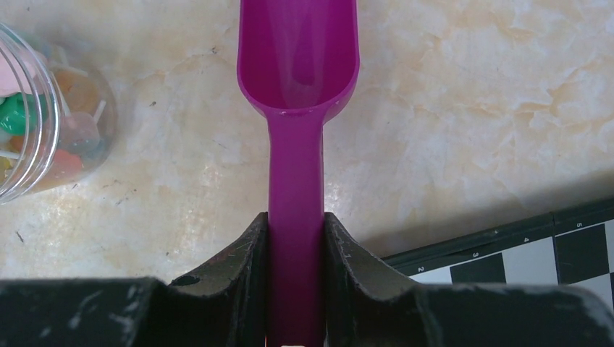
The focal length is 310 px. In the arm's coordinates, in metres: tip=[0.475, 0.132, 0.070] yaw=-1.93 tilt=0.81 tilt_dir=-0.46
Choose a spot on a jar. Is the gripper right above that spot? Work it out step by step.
Jar: at (43, 123)
Spot straight below the gripper: (298, 218)
Error right in the picture ≈ -0.109 m
Error up in the picture ≈ 0.043 m
Picture right, in the arm's axes = (cos(yaw), sin(yaw)) = (cos(-1.93), sin(-1.93)) = (-0.352, -0.936)
Picture up, in the arm's axes = (-sin(yaw), cos(yaw)) = (0.936, -0.352)
Move = error right × picture right + error up × picture up = -0.109 × (-0.352, -0.936) + 0.043 × (0.936, -0.352) = (0.079, 0.087) m
Target = tip + move = (0.475, 0.132) + (0.079, 0.087) = (0.554, 0.219) m
Distance to move = √(0.079² + 0.087²) = 0.118 m
Lined up (within 0.02 m)? 0.118 ≥ 0.02, so no
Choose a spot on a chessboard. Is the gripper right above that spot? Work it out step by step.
Chessboard: at (507, 253)
Spot straight below the gripper: (298, 218)
Error right in the picture ≈ 0.134 m
Error up in the picture ≈ -0.031 m
Picture right, in the arm's axes = (cos(yaw), sin(yaw)) = (cos(-1.93), sin(-1.93)) = (-0.352, -0.936)
Picture up, in the arm's axes = (-sin(yaw), cos(yaw)) = (0.936, -0.352)
Move = error right × picture right + error up × picture up = 0.134 × (-0.352, -0.936) + (-0.031) × (0.936, -0.352) = (-0.076, -0.115) m
Target = tip + move = (0.475, 0.132) + (-0.076, -0.115) = (0.399, 0.017) m
Distance to move = √((-0.076)² + (-0.115)²) = 0.138 m
Lined up (within 0.02 m)? 0.138 ≥ 0.02, so no
